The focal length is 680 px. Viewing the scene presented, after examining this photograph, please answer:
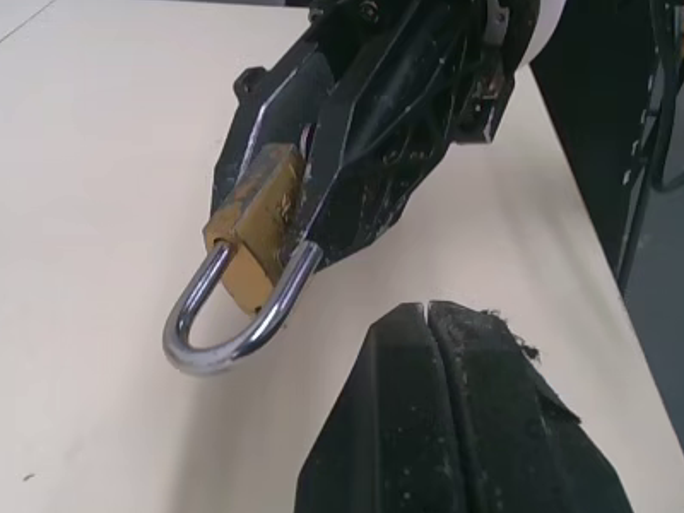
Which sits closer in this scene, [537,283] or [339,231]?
[339,231]

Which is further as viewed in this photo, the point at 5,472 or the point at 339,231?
the point at 5,472

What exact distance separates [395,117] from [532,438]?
0.237 feet

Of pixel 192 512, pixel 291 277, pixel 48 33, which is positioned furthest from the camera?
pixel 48 33

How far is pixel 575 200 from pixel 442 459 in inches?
11.08

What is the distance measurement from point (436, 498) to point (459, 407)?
0.45 inches

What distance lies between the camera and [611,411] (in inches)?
8.86

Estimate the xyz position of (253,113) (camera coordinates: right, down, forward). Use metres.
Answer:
(-0.017, -0.027, 0.129)

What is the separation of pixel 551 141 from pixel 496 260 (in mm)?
121

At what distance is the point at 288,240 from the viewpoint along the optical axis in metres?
0.106

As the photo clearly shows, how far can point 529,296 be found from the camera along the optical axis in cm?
26.5

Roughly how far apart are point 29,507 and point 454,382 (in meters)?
0.161

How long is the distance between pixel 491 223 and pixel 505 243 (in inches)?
0.57

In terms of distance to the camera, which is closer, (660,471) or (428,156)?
(428,156)

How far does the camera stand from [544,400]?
70mm

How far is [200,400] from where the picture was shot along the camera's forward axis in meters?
0.217

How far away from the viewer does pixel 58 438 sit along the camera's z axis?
0.674 ft

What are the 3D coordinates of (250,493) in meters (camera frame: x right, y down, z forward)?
(-0.026, 0.068, 0.192)

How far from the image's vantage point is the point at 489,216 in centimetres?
30.5

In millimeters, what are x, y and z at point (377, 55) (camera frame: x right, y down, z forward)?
(7, -39, 130)

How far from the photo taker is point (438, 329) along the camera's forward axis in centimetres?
8.5

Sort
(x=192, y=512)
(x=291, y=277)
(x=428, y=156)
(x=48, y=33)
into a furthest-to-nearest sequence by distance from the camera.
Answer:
1. (x=48, y=33)
2. (x=192, y=512)
3. (x=428, y=156)
4. (x=291, y=277)

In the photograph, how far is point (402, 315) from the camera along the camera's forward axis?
8.9cm
